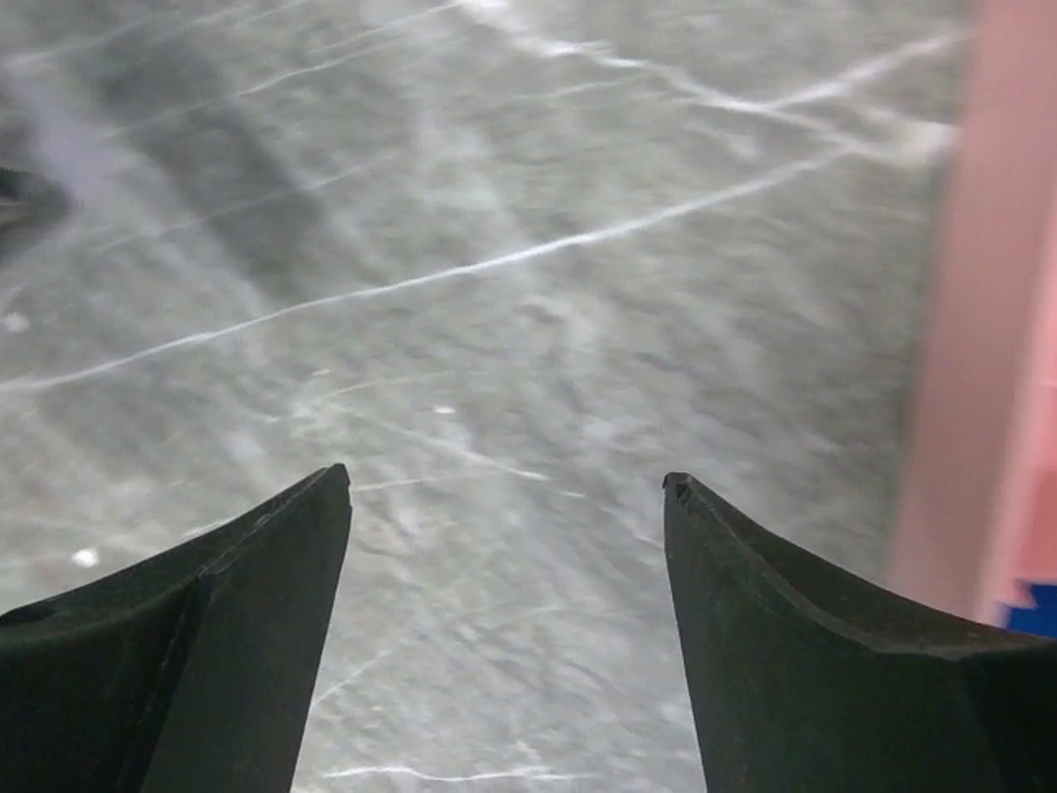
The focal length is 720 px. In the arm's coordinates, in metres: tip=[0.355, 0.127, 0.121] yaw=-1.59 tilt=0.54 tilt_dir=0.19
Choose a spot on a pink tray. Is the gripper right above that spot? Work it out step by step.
Pink tray: pixel (971, 332)
Spot straight below the gripper: (554, 340)
Error right in the image ~ 0.123 m
Error up in the image ~ 0.015 m
Image right, in the arm's axes = (cos(yaw), sin(yaw)) = (cos(-1.59), sin(-1.59)) = (-0.019, -1.000)
Image up, in the arm's axes = (-sin(yaw), cos(yaw)) = (1.000, -0.019)
Move = error right * image right + error up * image up = 0.123 * (-0.019, -1.000) + 0.015 * (1.000, -0.019) = (0.013, -0.123) m
Target = tip + move = (0.355, 0.127) + (0.013, -0.123) = (0.368, 0.004) m
Distance to move = sqrt(0.013**2 + (-0.123)**2) = 0.124 m
Lined up (within 0.02 m)? 0.124 >= 0.02, so no
